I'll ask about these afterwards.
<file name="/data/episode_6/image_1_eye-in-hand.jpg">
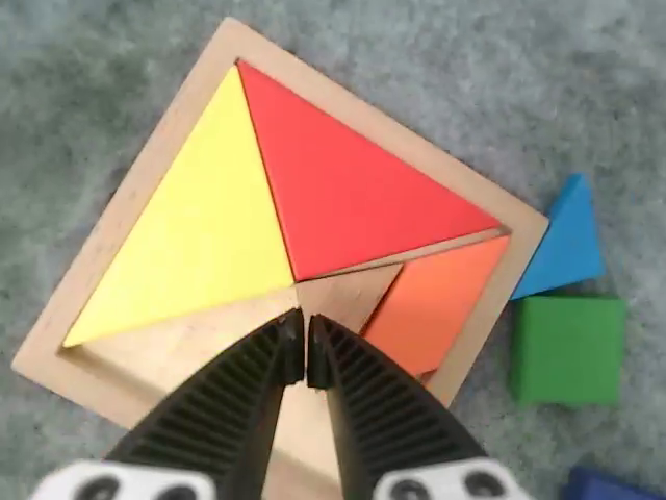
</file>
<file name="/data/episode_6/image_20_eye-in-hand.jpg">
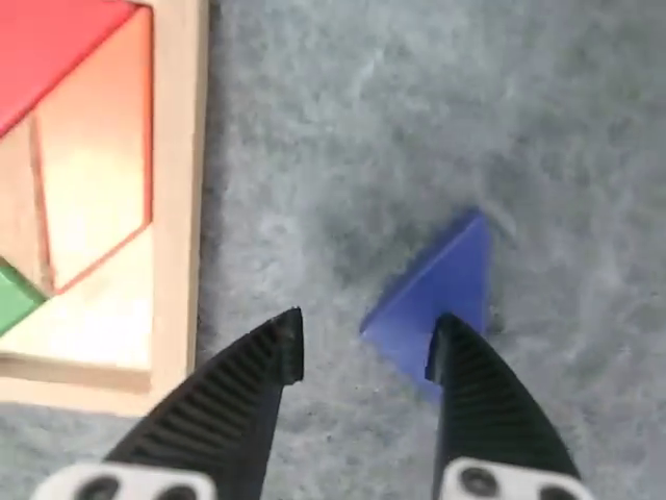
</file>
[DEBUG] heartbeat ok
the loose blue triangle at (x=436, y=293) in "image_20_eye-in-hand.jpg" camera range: 12.9 cm
